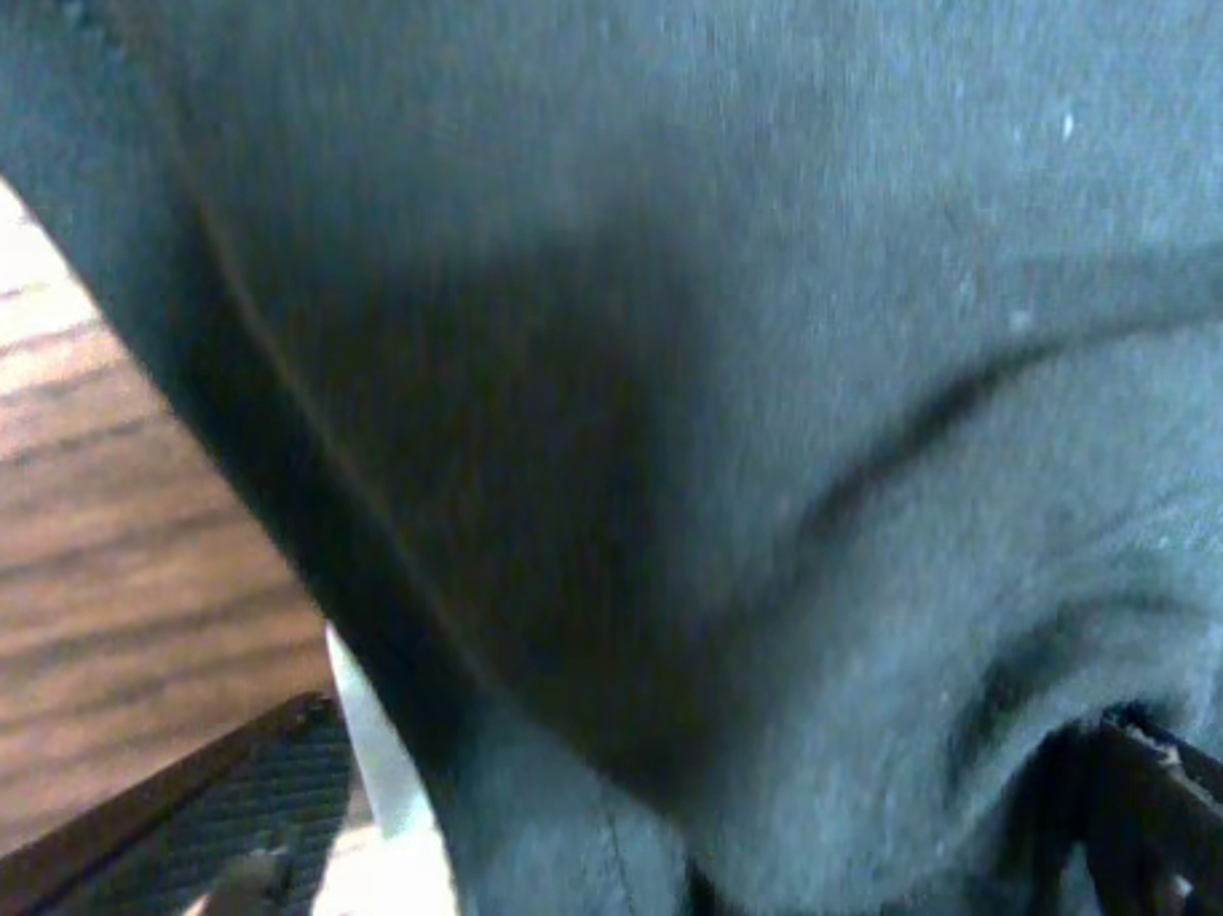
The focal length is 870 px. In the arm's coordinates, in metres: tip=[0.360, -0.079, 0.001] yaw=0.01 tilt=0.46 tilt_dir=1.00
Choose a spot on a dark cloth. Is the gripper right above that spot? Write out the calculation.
Dark cloth: at (830, 349)
Going straight down, the gripper lands at: (709, 744)
Offset right in the picture ≈ 0.008 m
Offset up in the picture ≈ 0.043 m
Picture right, in the arm's axes = (cos(yaw), sin(yaw)) = (cos(0.01), sin(0.01)) = (1.000, 0.010)
Picture up, in the arm's axes = (-sin(yaw), cos(yaw)) = (-0.010, 1.000)
Move = offset right · picture right + offset up · picture up = 0.008 · (1.000, 0.010) + 0.043 · (-0.010, 1.000) = (0.008, 0.043) m
Target = tip + move = (0.360, -0.079) + (0.008, 0.043) = (0.368, -0.036) m
Length of the move = √(0.008² + 0.043²) = 0.044 m
Lined up (within 0.02 m)? 0.044 ≥ 0.02, so no
